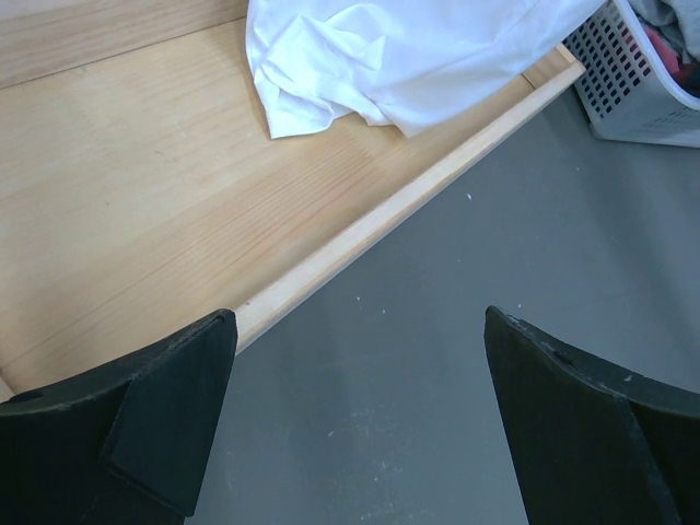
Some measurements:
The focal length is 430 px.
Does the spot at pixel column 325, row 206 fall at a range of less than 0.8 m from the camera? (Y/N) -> Y.
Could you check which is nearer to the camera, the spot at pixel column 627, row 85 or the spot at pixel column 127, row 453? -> The spot at pixel column 127, row 453.
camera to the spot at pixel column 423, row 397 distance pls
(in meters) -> About 0.297 m.
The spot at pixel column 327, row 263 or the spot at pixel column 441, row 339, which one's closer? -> The spot at pixel column 327, row 263.
